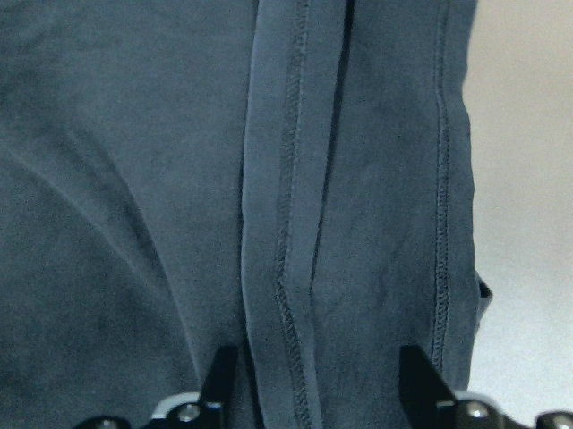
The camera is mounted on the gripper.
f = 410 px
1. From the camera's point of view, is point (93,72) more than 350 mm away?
No.
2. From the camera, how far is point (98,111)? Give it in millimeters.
186 mm.
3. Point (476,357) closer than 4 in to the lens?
No.
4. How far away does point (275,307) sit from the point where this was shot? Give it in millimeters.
166 mm.
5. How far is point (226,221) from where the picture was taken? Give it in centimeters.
17.7 cm.
